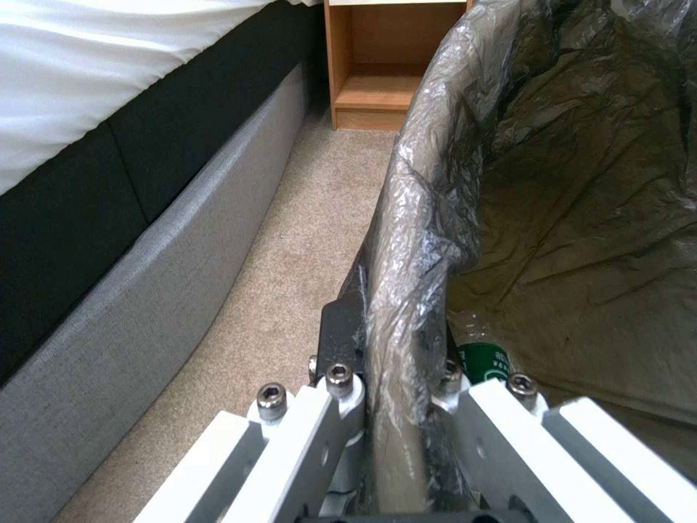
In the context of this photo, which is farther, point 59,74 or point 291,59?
point 291,59

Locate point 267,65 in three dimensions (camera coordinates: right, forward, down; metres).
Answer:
(-0.170, 0.751, -0.317)

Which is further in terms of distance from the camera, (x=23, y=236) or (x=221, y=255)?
(x=221, y=255)

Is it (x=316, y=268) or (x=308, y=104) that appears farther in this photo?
(x=308, y=104)

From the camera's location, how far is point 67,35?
1.108ft

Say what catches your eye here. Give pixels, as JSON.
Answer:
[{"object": "green label", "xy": [483, 361]}]

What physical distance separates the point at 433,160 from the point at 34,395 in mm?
442

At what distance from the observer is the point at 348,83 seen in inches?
43.74

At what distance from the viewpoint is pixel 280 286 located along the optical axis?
0.66 meters

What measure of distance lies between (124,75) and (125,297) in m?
0.20

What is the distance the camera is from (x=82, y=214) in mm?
399

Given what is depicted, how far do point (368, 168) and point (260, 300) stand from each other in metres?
0.40

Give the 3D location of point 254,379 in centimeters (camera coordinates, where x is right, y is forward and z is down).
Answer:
(-14.2, 54.1, 13.1)

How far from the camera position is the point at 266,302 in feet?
2.08

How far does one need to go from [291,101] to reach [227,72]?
278mm

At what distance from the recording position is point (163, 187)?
20.03 inches

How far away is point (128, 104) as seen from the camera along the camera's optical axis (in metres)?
0.44

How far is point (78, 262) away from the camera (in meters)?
0.40
